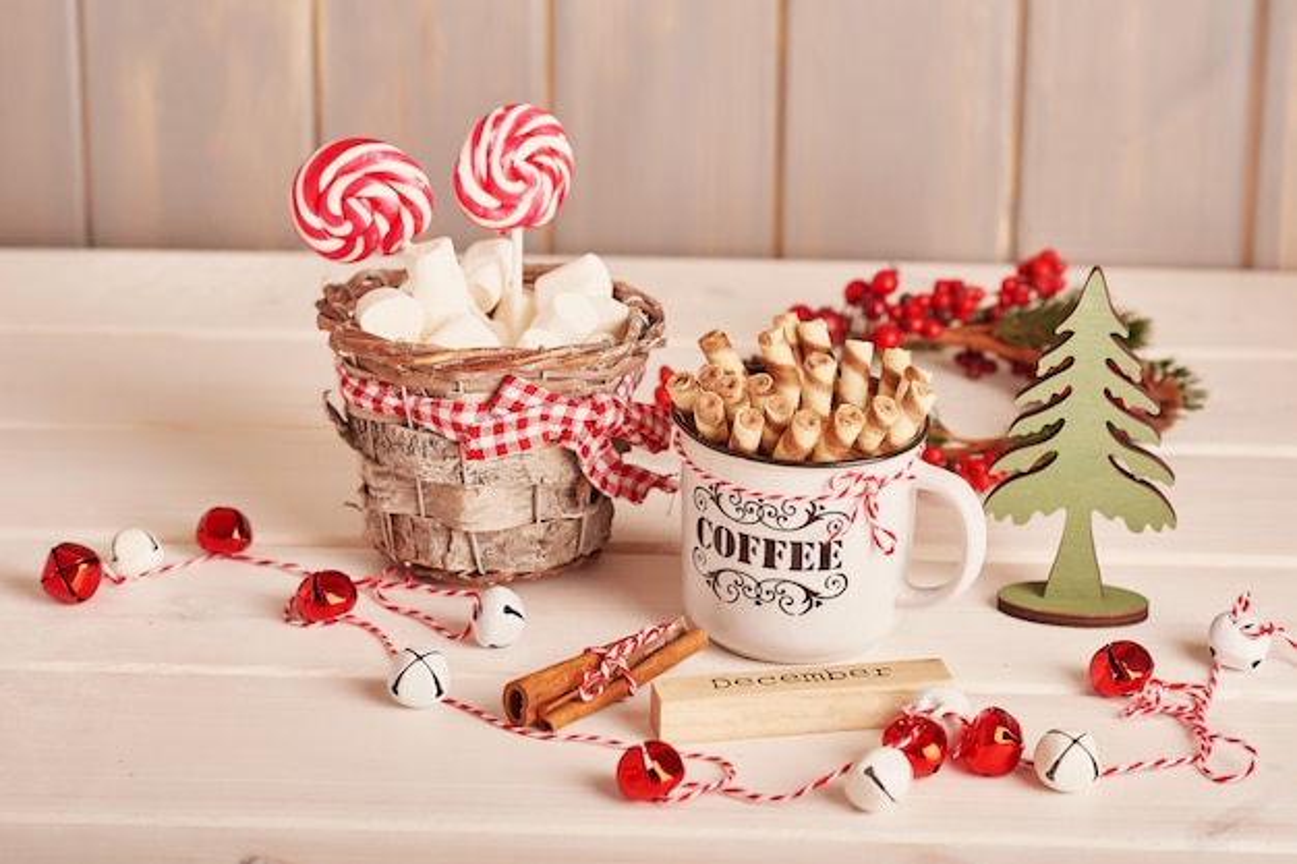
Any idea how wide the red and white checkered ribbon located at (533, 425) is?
2.7 cm

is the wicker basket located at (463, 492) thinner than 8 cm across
no

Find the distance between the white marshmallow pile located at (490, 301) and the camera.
126.7 cm

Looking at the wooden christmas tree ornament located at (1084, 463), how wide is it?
7.3 cm

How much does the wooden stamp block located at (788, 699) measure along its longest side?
11.7 cm

